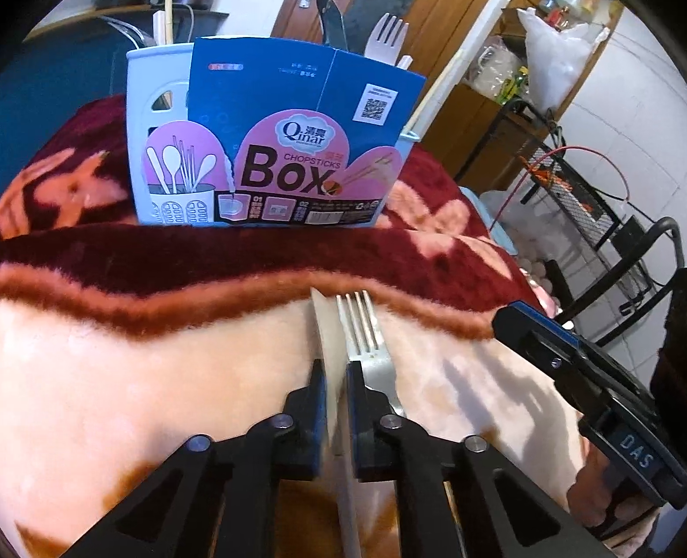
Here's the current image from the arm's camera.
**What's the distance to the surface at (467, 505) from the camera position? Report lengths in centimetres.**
The surface at (467, 505) sits about 4.7 cm away.

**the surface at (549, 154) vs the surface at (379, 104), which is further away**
The surface at (549, 154), I'd say.

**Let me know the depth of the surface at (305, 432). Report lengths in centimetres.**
7.4 cm, roughly.

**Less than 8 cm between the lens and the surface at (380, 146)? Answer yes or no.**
no

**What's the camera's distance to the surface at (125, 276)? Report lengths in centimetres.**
Around 11.1 cm.

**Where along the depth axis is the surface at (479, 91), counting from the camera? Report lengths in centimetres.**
It's about 85.8 cm away.

